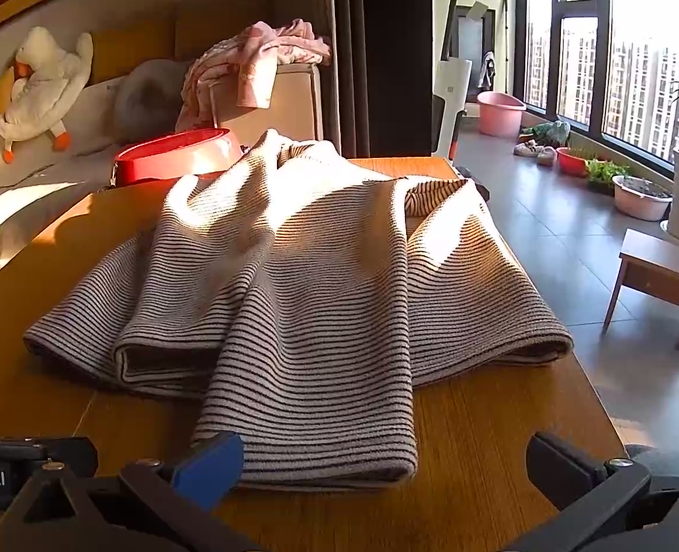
What's the depth of the white plush duck at (45, 88) in this frame? -> 53.8 inches.
What's the depth of the red bowl at (174, 155) in this frame? -> 25.5 inches.
What's the depth of the striped sweater at (297, 299) in this frame? -> 9.6 inches.
What's the depth of point (398, 98) in this frame? -> 53.4 inches.
What's the depth of point (530, 158) in this frame? -> 105.1 inches.
What's the depth of point (658, 321) in this frame? -> 42.0 inches.
